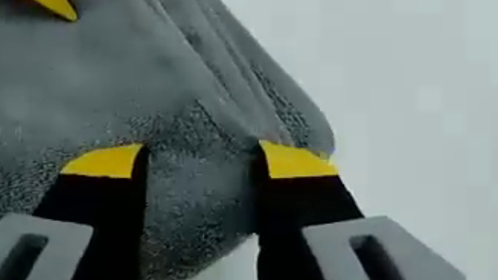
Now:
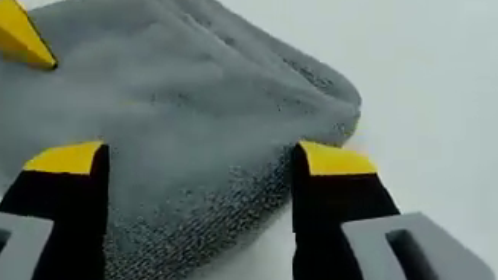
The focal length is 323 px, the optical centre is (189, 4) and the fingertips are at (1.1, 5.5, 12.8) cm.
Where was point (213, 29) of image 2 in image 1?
[179, 20]
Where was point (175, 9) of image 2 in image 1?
out of view
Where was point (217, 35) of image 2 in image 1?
[180, 29]
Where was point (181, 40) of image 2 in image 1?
[145, 29]
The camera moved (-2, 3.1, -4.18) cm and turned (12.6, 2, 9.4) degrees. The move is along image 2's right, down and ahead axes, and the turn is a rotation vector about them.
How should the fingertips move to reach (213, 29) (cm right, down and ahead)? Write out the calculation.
In image 1: (179, 20)
Lens distortion: small
Without the rotation = (179, 20) rotated by (-12.6, -2, -9.4) degrees = (176, 95)
Disparity in y = 95 - 29 = 66 px
Pixels from centre = 95 - 4 = 91 px
Depth = (focal length · move down - pixels from centre · move ahead) / disparity = (323 · 3.1 - 91 · (-4.18)) / 66 = (1001.3 - (-380.38)) / 66 = 1381.68 / 66 = 20.9 cm
Right of the camera = (x - centre x) · depth / focal length = (213 - 189) · 20.9 / 323 = 1.6 cm
Down from the camera = (y - centre y) · depth / focal length = (29 - 4) · 20.9 / 323 = 1.6 cm
Offset = (right, down, depth) - fingertips = (1.6, 1.6, 20.9) - (1.1, 5.5, 12.8) = (0.5, -3.9, 8.1) cm
Would the fingertips close on that exact spot? no
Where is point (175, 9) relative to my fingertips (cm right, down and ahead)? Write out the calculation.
In image 1: out of view, so can't triangulate
Estimated depth ≈ 22.1 cm
Right of the camera = (x - centre x) · depth / focal length = (175 - 189) · 22.1 / 323 = -1.0 cm
Down from the camera = (y - centre y) · depth / focal length = (9 - 4) · 22.1 / 323 = 0.3 cm
Offset = (right, down, depth) - fingertips = (-1.0, 0.3, 22.1) - (1.1, 5.5, 12.8) = (-2.1, -5.2, 9.3) cm
Would the fingertips close on that exact spot? no
